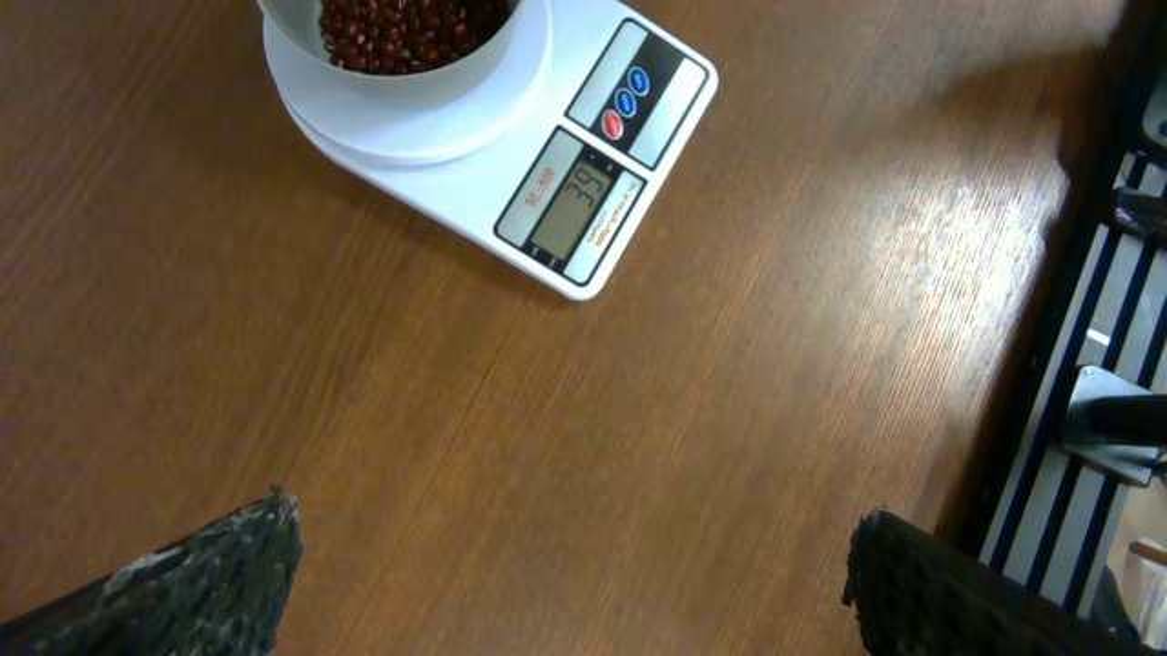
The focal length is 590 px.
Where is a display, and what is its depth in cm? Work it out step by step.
Location: (573, 208)
Edges: (548, 250), (596, 170)
Span in the image = √((596 - 548)² + (250 - 170)²) = 93 px
True span ≈ 4.9 cm
Distance from the camera = focal length · true span / span in the image = 590 · 4.9 / 93 = 31.1 cm
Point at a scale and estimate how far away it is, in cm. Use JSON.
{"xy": [529, 157], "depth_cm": 30.4}
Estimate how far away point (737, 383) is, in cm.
31.6
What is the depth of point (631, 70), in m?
0.32
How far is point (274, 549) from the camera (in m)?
0.09
